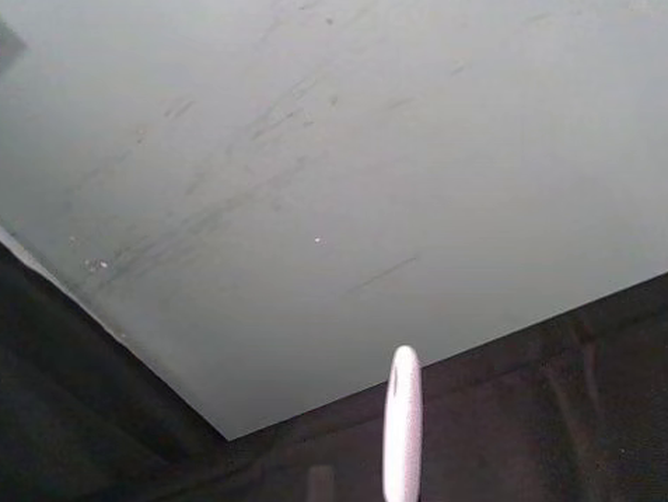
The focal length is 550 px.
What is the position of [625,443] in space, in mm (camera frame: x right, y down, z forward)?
(156, 103, 287)

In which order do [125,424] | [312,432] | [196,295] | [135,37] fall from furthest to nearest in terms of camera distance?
[125,424]
[196,295]
[135,37]
[312,432]

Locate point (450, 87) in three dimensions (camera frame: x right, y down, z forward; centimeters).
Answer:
(13.1, -18.3, 62.8)

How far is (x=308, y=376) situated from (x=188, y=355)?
20.9 centimetres

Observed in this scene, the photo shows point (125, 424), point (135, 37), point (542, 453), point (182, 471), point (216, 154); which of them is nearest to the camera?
point (542, 453)

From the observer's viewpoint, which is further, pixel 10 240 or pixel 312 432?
pixel 10 240

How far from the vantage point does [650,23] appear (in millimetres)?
560

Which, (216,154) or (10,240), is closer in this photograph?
(216,154)

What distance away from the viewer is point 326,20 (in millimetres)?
618

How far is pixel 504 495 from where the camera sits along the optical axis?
30.7cm

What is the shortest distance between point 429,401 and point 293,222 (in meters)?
0.403

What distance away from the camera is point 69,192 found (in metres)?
0.802

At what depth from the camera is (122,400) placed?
0.907 m

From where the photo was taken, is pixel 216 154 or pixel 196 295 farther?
pixel 196 295

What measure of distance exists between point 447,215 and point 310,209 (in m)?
0.180

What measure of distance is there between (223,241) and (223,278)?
6.5 centimetres

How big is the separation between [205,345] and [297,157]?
0.378 meters

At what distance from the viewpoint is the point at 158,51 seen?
0.670m

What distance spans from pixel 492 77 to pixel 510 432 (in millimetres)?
416

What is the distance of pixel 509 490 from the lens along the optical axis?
0.308 metres

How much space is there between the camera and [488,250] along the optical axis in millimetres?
722

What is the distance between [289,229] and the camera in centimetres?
76.4

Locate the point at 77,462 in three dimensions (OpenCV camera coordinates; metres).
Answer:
(-0.417, 0.343, 0.877)
